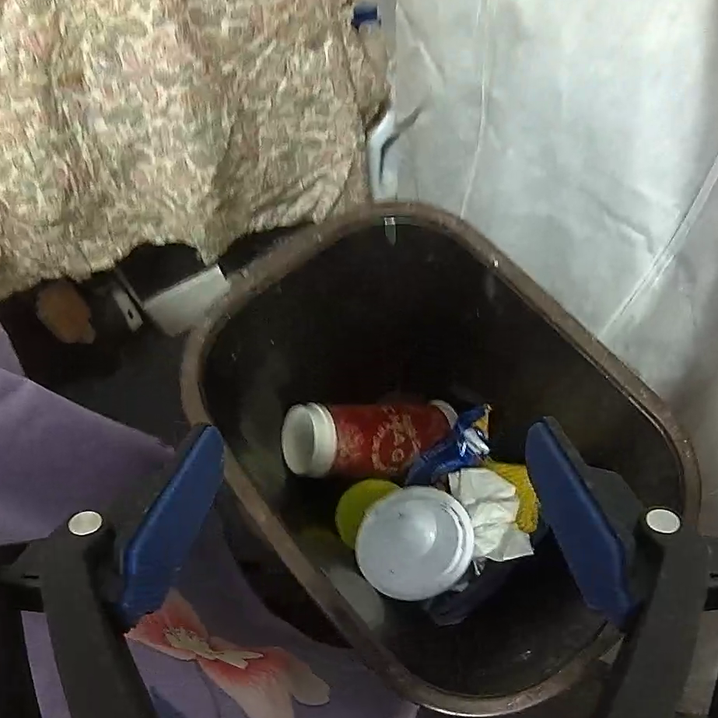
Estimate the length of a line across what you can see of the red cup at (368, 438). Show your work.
Real span ~ 6.6 cm
Opposite edges: (368, 405), (369, 478)
Span in pixels = sqrt((369 - 368)**2 + (478 - 405)**2) = 73 px
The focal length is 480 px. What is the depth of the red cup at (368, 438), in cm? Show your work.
Distance = focal length * real span / span in pixels = 480 * 6.6 / 73 = 43.4 cm
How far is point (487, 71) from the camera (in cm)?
28.8
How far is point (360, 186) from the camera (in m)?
0.730
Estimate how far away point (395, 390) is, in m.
0.480
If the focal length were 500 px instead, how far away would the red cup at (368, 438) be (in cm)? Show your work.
Distance = focal length * real span / span in pixels = 500 * 6.6 / 73 = 45.2 cm
